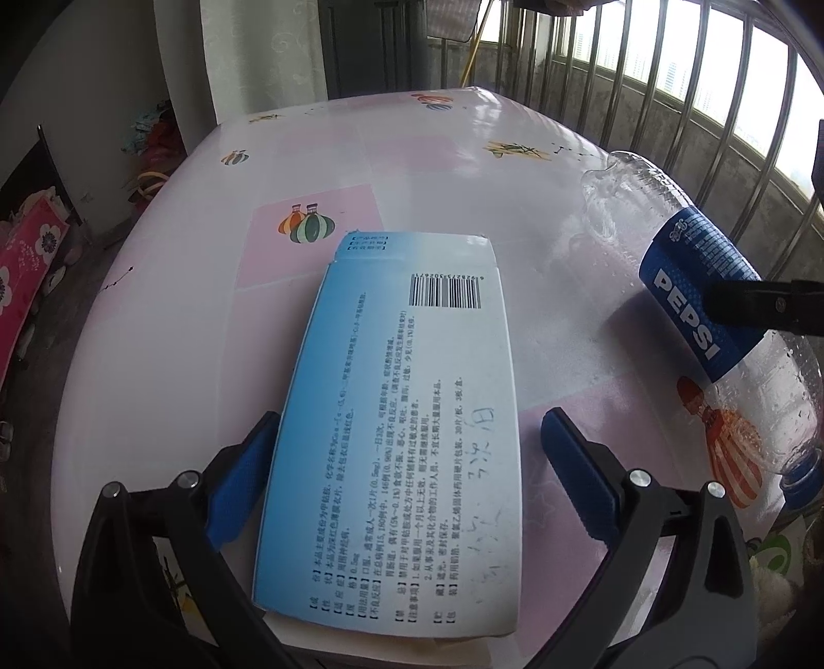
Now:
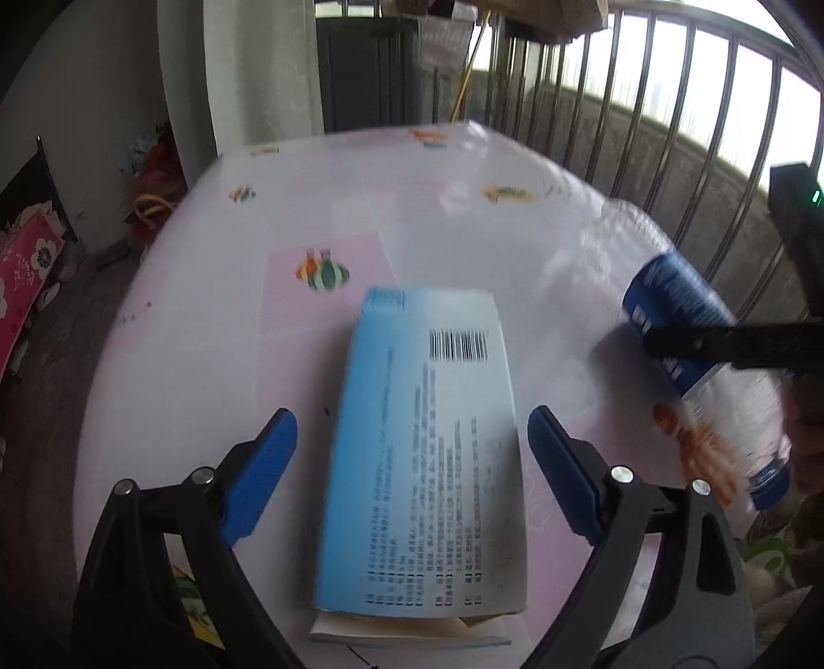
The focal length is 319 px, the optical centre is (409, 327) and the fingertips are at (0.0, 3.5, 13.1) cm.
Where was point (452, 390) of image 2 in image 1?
[434, 343]
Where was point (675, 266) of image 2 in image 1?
[703, 224]
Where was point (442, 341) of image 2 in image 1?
[426, 287]
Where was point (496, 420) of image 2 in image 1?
[488, 383]
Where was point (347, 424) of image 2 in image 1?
[302, 383]
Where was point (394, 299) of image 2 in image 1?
[374, 242]
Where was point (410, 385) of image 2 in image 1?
[382, 337]
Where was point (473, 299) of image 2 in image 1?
[467, 242]
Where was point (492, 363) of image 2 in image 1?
[486, 314]
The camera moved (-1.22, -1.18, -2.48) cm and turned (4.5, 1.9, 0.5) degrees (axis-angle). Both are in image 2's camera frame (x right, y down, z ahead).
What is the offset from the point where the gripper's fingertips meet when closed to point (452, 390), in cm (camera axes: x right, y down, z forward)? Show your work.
In image 1: (434, 343)
Lens distortion: small
Corrected for the turn = (434, 343) rotated by (-4.5, -1.9, -0.5) degrees = (424, 368)
Shift in x = 424 − 452 = -28 px
Pixels from centre = 424 − 409 = 15 px
Depth = (focal length × move right − pixels from centre × move ahead) / shift = (319 × (-1.22) − 15 × (-2.48)) / (-28) = (-389.18 − (-37.2)) / (-28) = -351.98 / (-28) = 12.6 cm
Right of the camera = (x − centre x) × depth / focal length = (452 − 409) × 12.6 / 319 = 1.7 cm
Down from the camera = (y − centre y) × depth / focal length = (390 − 327) × 12.6 / 319 = 2.5 cm
Offset = (right, down, depth) − fingertips = (1.7, 2.5, 12.6) − (0.0, 3.5, 13.1) = (1.7, -1.0, -0.5) cm
Would the fingertips close on that exact spot? maybe
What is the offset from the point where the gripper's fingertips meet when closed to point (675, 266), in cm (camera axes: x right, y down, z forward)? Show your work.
In image 1: (703, 224)
Lens distortion: too large to triangulate
Estimated depth ≈ 15.3 cm
Right of the camera ≈ 17.6 cm
Down from the camera ≈ -4.0 cm
Offset = (right, down, depth) − fingertips = (17.6, -4.0, 15.3) − (0.0, 3.5, 13.1) = (17.6, -7.5, 2.2) cm
Would the fingertips close on that exact spot? no
